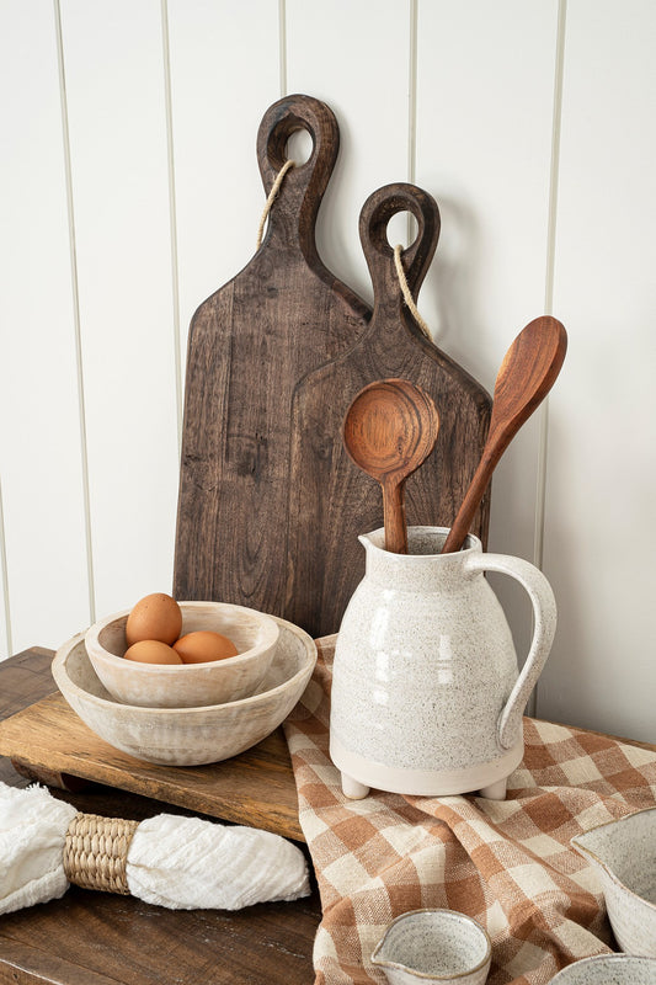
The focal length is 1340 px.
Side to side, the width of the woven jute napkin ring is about 4.6 cm.
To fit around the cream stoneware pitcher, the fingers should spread 19.3 cm.
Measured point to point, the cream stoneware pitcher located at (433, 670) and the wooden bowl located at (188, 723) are 20.1 cm apart.
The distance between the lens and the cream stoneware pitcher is 96.4 cm.
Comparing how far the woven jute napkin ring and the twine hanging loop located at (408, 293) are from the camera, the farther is the twine hanging loop.
